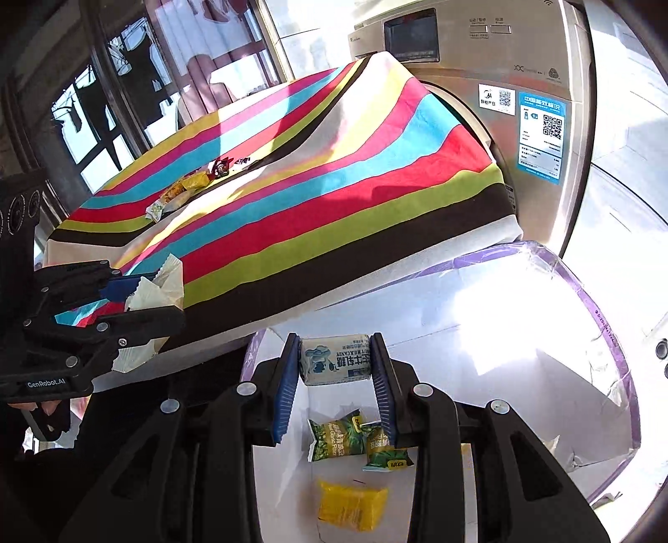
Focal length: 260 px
Please tell me whether the point at x=496, y=394 or the point at x=530, y=227 is farther from the camera.
Answer:
The point at x=530, y=227
How far does the point at x=420, y=386 sit from the point at x=223, y=148?
Answer:
About 68.5 cm
distance from camera to the point at x=257, y=388?
Answer:
About 7.8 cm
Tell which is farther away: the point at x=420, y=386 or the point at x=223, y=148.
Answer:
The point at x=223, y=148
